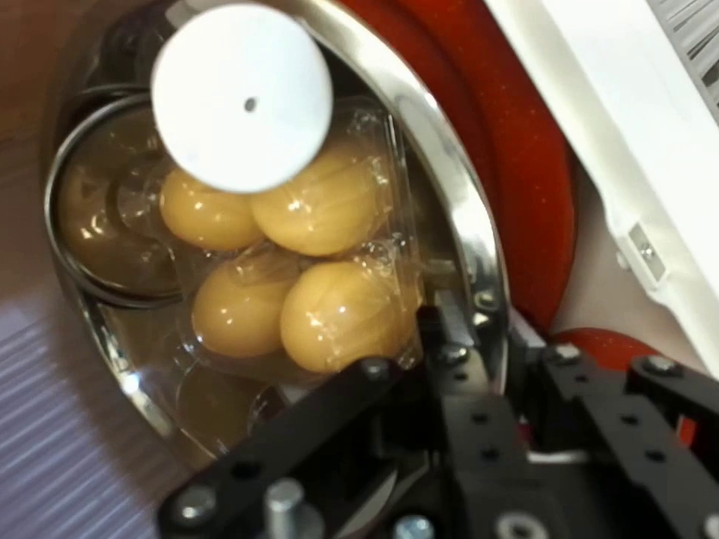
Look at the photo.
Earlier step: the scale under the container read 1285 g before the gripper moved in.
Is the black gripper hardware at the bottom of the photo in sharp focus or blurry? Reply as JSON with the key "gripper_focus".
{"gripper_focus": "blurry"}
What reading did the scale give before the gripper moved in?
1285 g
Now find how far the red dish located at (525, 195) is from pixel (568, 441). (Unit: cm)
Estimated: 11.9cm.
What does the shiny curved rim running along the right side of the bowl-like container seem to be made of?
Polished metal
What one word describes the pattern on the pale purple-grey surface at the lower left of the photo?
Striped
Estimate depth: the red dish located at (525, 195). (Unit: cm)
It's about 20.7cm away.
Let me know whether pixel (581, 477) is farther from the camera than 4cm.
yes
